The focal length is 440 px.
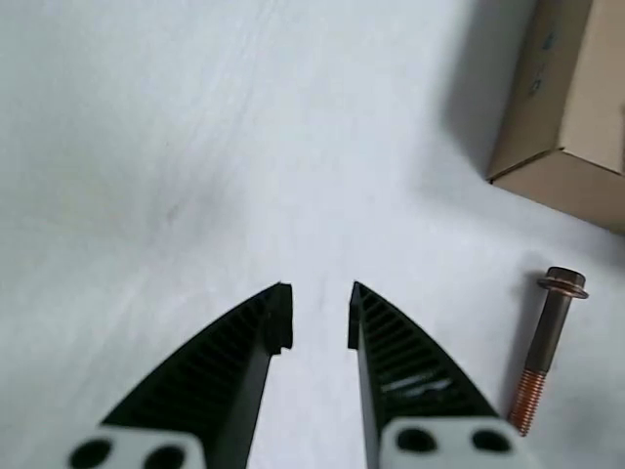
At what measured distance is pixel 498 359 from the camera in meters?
0.20

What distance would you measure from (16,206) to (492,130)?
8.87 inches

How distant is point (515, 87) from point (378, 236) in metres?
0.10

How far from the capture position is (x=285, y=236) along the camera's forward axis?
202 mm

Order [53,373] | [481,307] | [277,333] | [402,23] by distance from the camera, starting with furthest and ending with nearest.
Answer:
[402,23] > [481,307] > [53,373] > [277,333]

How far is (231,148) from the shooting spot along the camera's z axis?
20.7cm

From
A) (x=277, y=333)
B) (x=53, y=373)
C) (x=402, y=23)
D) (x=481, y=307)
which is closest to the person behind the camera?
(x=277, y=333)

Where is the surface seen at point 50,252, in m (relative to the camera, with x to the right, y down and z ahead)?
(-0.113, 0.008, 0.190)

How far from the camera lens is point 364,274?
20.3cm

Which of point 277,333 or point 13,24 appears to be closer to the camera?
point 277,333

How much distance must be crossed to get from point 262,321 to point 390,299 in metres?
0.10

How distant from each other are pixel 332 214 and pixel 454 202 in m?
0.06

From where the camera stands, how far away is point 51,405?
0.589 feet

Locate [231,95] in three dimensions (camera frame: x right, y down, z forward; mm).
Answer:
(-39, -66, 211)

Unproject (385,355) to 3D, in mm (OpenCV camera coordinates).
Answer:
(16, 27, 98)

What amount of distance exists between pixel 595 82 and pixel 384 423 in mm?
161

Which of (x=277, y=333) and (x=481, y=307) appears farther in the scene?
(x=481, y=307)

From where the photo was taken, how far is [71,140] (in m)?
0.20

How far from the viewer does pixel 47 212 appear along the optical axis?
0.634ft

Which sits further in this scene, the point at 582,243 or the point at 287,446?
the point at 582,243

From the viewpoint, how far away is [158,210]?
19.8 cm

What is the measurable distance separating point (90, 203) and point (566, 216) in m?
0.23

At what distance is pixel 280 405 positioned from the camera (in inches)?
7.47
